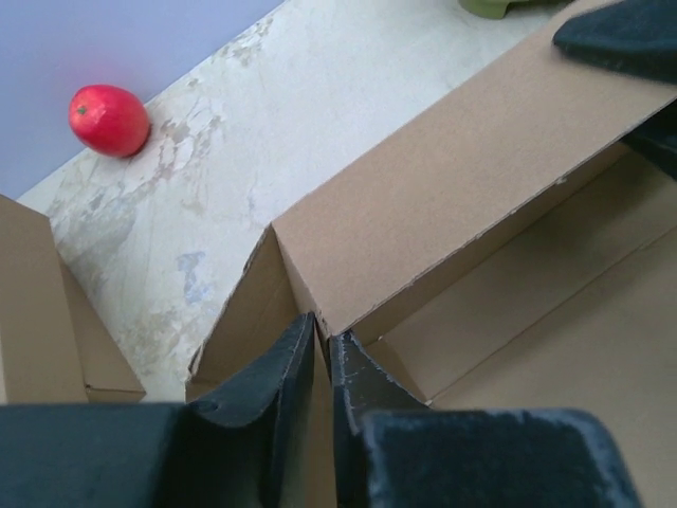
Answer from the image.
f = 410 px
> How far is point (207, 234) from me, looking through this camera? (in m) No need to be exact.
0.41 m.
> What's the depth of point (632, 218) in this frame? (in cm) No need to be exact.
30 cm.
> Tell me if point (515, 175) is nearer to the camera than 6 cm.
Nope.
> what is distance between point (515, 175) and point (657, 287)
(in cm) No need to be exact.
22 cm.
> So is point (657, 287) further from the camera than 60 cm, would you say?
Nope.
